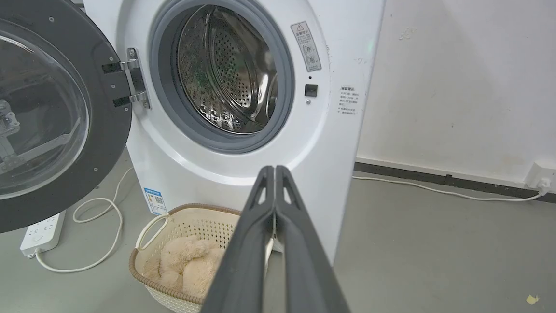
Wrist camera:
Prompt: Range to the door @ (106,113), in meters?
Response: Roughly 0.491 m.

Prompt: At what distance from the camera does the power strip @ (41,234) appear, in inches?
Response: Its depth is about 27.2 in.

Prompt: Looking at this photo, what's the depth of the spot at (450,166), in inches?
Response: Somewhere near 36.0 in.

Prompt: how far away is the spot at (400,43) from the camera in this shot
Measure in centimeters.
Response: I'd say 78.3 cm.

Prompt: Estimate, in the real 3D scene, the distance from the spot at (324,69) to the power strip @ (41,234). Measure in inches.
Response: Estimated: 37.9 in.

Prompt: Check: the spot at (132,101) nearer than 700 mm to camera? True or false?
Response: true

